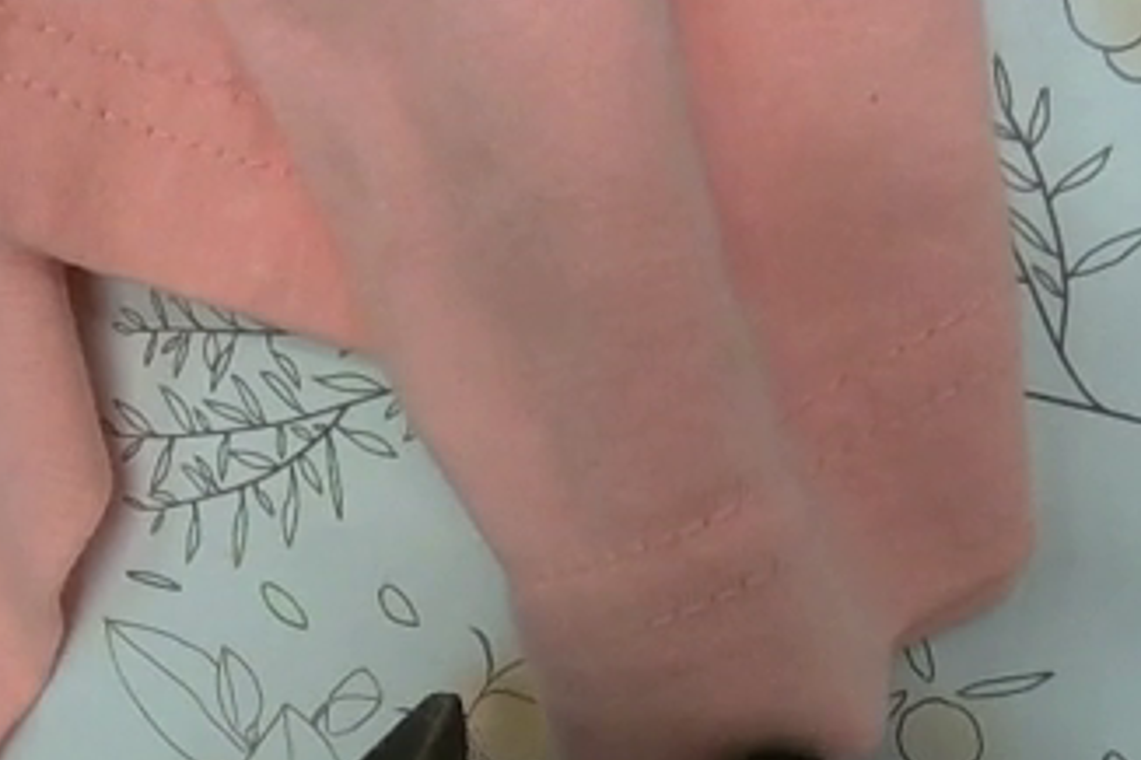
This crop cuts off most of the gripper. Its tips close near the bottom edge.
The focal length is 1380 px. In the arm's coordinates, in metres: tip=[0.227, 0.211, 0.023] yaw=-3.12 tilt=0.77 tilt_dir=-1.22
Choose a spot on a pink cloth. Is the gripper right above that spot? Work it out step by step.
Pink cloth: at (512, 47)
Going straight down, the gripper lands at: (590, 728)
Offset right in the image ≈ 0.002 m
Offset up in the image ≈ 0.066 m
Image right, in the arm's axes = (cos(yaw), sin(yaw)) = (cos(-3.12), sin(-3.12)) = (-1.000, -0.022)
Image up, in the arm's axes = (-sin(yaw), cos(yaw)) = (0.022, -1.000)
Move = offset right × image right + offset up × image up = 0.002 × (-1.000, -0.022) + 0.066 × (0.022, -1.000) = (-0.001, -0.066) m
Goal = tip + move = (0.227, 0.211) + (-0.001, -0.066) = (0.226, 0.145) m
Distance to move = √((-0.001)² + (-0.066)²) = 0.066 m
Lined up (within 0.02 m)? 0.066 ≥ 0.02, so no
